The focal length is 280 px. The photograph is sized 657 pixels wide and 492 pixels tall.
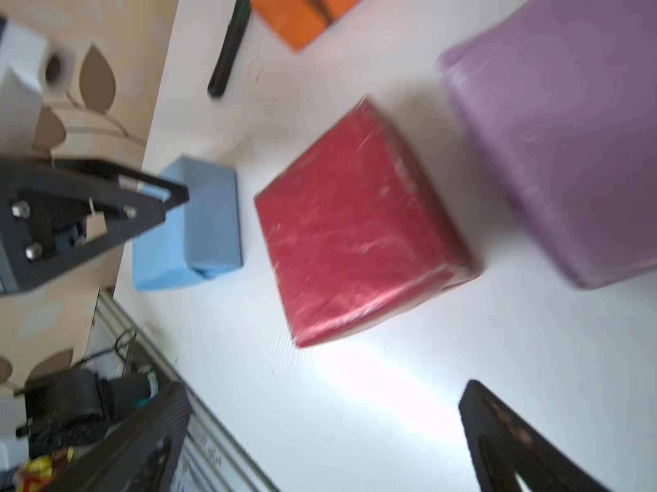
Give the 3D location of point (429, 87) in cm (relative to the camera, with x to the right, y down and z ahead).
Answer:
(9.0, -13.4, 24.9)

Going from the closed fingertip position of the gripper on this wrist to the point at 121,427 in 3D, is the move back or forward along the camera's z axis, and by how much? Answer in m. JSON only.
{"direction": "back", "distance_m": 0.024}

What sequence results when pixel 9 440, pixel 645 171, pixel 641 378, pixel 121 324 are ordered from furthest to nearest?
pixel 121 324 > pixel 9 440 > pixel 641 378 > pixel 645 171

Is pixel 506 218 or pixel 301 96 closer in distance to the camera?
pixel 506 218

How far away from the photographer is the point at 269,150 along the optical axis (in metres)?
0.354

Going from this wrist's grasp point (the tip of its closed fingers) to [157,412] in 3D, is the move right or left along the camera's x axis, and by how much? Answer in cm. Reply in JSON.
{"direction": "left", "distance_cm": 4.8}

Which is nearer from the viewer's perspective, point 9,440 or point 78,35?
point 9,440

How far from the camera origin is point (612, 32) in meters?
0.126

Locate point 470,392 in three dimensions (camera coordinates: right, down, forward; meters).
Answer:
(0.049, 0.048, 0.099)

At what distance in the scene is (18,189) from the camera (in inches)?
5.93

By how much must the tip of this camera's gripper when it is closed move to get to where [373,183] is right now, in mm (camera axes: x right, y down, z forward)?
(32, -88, 87)

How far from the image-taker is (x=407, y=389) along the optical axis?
0.778ft

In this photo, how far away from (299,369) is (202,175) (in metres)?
0.253

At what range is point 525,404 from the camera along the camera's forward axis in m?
0.195

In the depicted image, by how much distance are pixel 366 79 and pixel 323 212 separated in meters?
0.166

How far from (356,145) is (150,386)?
1.567 ft

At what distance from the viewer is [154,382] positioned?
1.433 ft

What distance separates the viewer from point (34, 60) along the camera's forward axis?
152 millimetres

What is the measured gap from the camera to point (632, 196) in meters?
0.119

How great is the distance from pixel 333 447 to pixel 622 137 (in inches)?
11.65

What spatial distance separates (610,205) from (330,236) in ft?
0.466

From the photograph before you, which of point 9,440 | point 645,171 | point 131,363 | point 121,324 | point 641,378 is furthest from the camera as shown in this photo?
point 121,324

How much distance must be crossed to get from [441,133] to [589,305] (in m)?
0.155

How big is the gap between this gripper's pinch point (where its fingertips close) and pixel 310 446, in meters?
0.236

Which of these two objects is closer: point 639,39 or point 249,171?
point 639,39

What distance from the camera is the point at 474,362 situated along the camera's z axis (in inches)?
8.38

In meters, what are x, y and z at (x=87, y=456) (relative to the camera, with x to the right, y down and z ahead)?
(-0.056, 0.046, 0.063)
